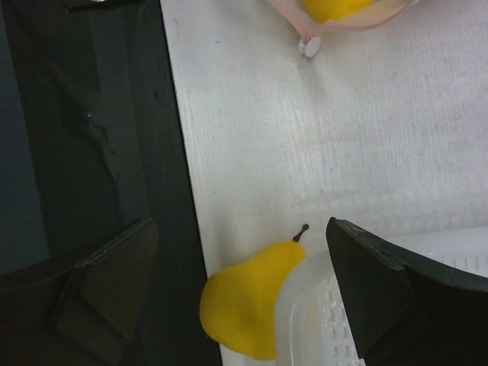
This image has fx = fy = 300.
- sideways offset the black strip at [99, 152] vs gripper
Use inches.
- 4.7 inches to the left
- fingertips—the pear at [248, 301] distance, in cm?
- 8.1 centimeters
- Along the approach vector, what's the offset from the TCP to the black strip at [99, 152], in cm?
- 10.1 centimeters
